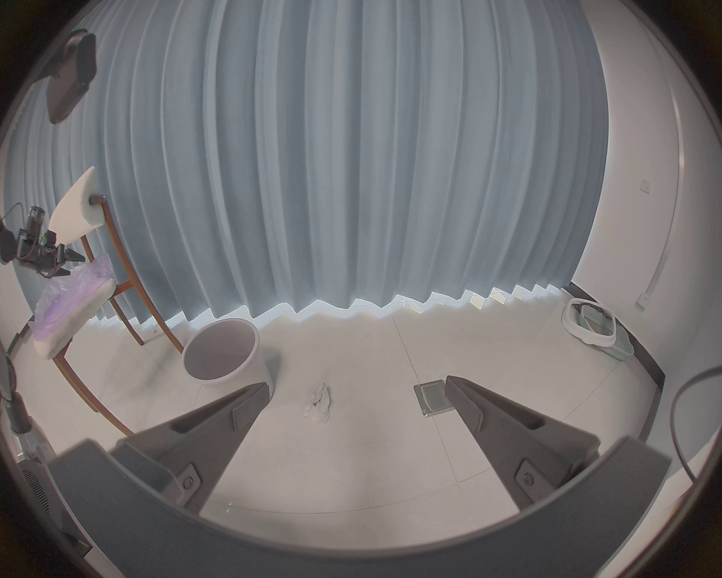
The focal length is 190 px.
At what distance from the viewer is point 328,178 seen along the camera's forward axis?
604mm

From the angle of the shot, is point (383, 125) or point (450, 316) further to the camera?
point (450, 316)

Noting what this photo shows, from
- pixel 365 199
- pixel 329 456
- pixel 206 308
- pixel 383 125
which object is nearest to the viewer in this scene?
pixel 329 456

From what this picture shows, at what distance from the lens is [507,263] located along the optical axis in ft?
2.944

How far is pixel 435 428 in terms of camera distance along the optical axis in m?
0.480

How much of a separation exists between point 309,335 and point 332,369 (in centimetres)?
19.9

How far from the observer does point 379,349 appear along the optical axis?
74.5 centimetres

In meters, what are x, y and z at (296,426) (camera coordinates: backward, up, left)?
(-0.486, -0.397, 0.187)

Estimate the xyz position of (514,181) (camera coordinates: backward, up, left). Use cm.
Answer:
(-60.4, 44.7, -63.0)

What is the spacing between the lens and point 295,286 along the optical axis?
31.44 inches

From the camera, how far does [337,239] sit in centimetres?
71.2

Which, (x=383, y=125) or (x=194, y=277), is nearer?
(x=383, y=125)

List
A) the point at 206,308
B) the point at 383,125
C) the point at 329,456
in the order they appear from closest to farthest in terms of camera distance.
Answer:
1. the point at 329,456
2. the point at 383,125
3. the point at 206,308

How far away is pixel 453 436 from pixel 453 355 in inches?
12.81

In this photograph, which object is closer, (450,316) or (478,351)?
(478,351)

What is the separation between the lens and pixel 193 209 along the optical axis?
56.0 cm

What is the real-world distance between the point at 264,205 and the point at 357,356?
2.200 feet

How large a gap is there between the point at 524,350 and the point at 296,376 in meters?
0.968

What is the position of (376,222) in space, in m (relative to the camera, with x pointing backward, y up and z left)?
(-0.715, 0.257, -0.063)

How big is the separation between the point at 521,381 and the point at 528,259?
0.699m

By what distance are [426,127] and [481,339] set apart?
2.849ft

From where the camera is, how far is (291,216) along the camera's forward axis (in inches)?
25.83

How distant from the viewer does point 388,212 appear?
0.669m
